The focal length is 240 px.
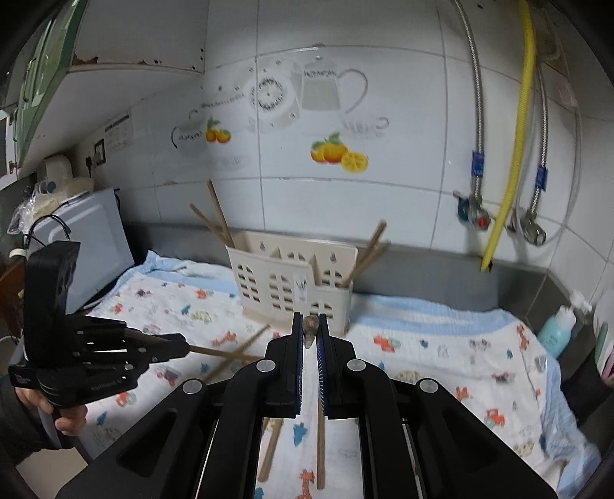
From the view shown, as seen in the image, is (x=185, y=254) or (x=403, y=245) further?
(x=185, y=254)

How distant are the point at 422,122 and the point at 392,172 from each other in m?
0.11

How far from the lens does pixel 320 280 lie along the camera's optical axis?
1.247 feet

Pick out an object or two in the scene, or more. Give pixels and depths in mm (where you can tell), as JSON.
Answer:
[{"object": "holder", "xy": [284, 284], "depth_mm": 336}, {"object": "white appliance", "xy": [88, 245]}, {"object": "blue soap bottle", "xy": [555, 330]}]

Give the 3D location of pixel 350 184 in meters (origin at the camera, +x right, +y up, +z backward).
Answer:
(0.077, 0.133, -0.391)

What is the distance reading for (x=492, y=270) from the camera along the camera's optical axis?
0.35m

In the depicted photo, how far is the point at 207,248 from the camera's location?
0.52 meters

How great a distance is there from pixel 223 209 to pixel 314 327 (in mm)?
442

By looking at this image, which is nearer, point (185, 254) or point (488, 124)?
point (488, 124)

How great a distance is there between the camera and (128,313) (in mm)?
407

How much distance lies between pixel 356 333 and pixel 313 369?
103 millimetres

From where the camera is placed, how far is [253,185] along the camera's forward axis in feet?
1.46

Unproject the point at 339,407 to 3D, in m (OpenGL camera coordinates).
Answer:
(0.011, -0.047, -0.065)

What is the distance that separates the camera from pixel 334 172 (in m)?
0.39

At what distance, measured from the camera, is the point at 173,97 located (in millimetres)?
378

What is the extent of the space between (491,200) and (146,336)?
0.53 metres

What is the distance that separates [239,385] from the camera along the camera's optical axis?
0.218ft

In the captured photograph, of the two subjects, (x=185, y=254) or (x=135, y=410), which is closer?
(x=135, y=410)
